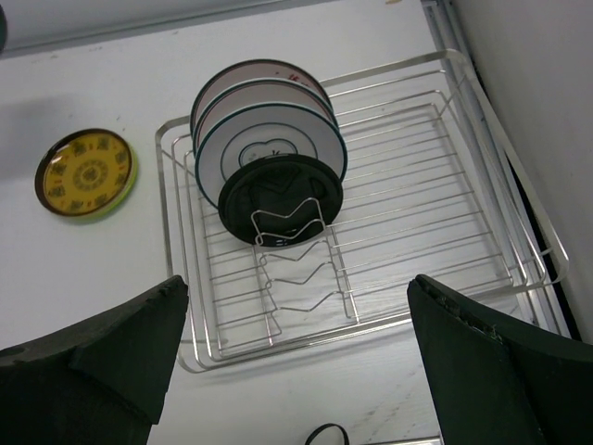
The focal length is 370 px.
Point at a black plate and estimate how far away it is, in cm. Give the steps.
Position in the image: (274, 184)
Opposite edges: (219, 200), (342, 200)
Size in pixels = 342 − 219 = 123 px
True size ≈ 14.7 cm
Depth = focal length × true size ÷ size in pixels = 370 × 14.7 ÷ 123 = 44.2 cm
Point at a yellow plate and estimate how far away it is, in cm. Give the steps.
Position in the image: (87, 171)
Opposite edges: (36, 172), (136, 172)
Size in pixels = 136 − 36 = 100 px
True size ≈ 15.6 cm
Depth = focal length × true size ÷ size in pixels = 370 × 15.6 ÷ 100 = 57.7 cm
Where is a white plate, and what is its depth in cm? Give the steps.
Position in the image: (262, 130)
Opposite edges: (196, 164), (339, 133)
Size in pixels = √((339 − 196)² + (164 − 133)²) = 146 px
True size ≈ 16.4 cm
Depth = focal length × true size ÷ size in pixels = 370 × 16.4 ÷ 146 = 41.6 cm
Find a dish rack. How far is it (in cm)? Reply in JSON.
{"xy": [431, 209], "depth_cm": 49.6}
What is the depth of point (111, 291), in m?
0.502
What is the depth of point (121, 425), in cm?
9.4
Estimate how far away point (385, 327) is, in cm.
45.0
